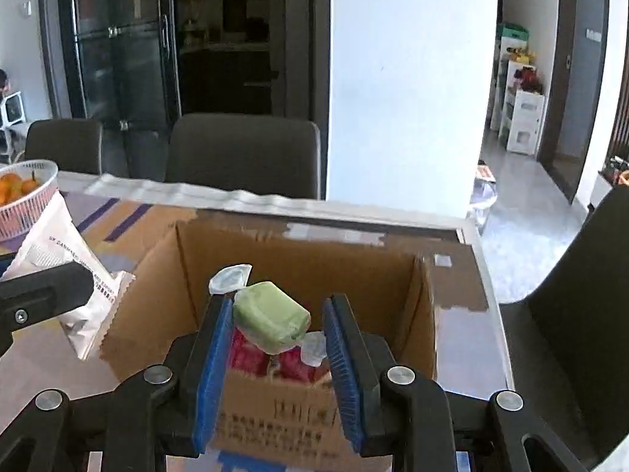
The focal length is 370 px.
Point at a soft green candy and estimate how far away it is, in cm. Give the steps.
Position in the image: (271, 318)
Edges: (249, 339), (286, 294)
Span in pixels = sqrt((286 - 249)**2 + (339 - 294)**2) = 58 px
True span ~ 1.9 cm
Distance = focal length * true span / span in pixels = 370 * 1.9 / 58 = 12.1 cm
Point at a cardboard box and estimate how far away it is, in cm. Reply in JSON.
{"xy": [287, 422], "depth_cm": 21.4}
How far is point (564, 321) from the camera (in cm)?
54.2
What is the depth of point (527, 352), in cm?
58.5
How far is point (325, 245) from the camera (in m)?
0.314
